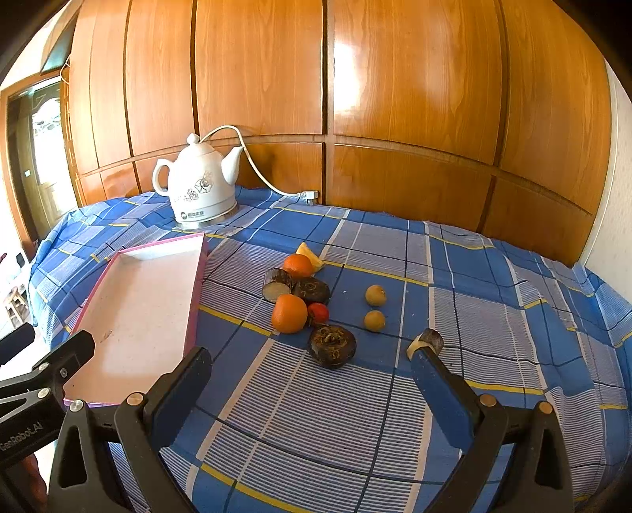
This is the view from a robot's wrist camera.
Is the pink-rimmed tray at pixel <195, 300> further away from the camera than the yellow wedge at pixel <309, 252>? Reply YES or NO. NO
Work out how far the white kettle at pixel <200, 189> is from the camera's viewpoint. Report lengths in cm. It's 42.1 cm away.
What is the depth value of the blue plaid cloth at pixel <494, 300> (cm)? Depth: 29.4 cm.
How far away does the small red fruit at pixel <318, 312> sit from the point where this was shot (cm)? The small red fruit at pixel <318, 312> sits about 25.8 cm away.
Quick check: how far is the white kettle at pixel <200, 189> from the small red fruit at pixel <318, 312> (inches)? I get 13.7 in.
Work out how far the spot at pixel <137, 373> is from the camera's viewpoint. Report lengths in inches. It's 7.7 in away.
